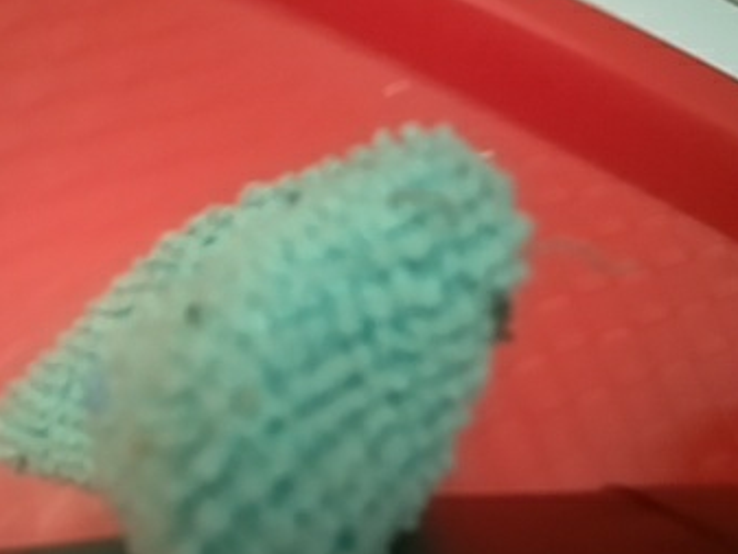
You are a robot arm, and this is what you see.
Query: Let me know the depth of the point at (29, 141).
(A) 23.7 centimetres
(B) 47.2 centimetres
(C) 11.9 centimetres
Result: C
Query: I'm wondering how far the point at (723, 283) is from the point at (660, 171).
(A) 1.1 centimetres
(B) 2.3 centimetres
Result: B
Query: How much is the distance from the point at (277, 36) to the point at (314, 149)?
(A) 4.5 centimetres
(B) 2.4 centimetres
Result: B
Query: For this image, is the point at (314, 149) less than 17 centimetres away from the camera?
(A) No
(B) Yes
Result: B
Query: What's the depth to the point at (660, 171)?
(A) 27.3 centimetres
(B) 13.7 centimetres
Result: B
